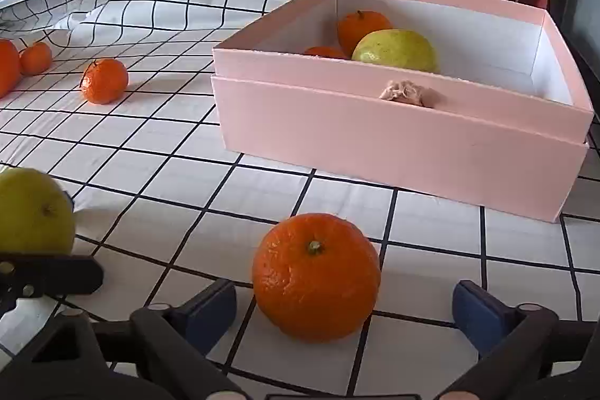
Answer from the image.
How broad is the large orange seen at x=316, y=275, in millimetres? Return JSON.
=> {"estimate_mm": 45}
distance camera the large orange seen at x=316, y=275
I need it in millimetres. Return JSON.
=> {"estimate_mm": 125}
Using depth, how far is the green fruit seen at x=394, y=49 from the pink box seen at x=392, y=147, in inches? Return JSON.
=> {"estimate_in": 2.7}
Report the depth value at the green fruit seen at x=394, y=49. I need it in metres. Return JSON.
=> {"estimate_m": 0.223}
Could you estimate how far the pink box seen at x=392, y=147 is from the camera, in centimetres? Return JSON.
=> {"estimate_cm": 19.6}
